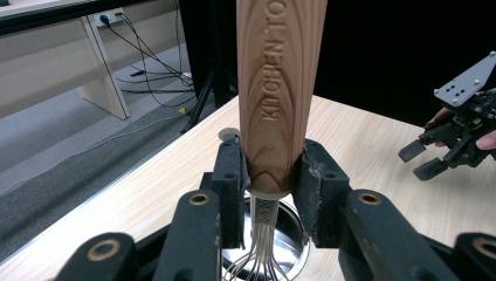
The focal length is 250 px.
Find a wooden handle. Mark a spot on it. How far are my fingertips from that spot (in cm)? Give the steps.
Where the fingertips would meet: at (269, 157), depth ~ 11.4 cm
Wooden handle: at (280, 24), depth ~ 7.1 cm
Forward = object depth - fingertip depth = 7.1 - 11.4 = -4.3 cm
Right of the fingertips ~ -0.1 cm
Down from the fingertips ~ -4.0 cm
Total distance = sqrt(forward**2 + right**2 + down**2) = sqrt((-4.3)**2 + (-0.1)**2 + (-4.0)**2) = 5.9 cm
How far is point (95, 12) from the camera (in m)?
0.925
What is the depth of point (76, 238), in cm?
37.5
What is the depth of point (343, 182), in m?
0.076
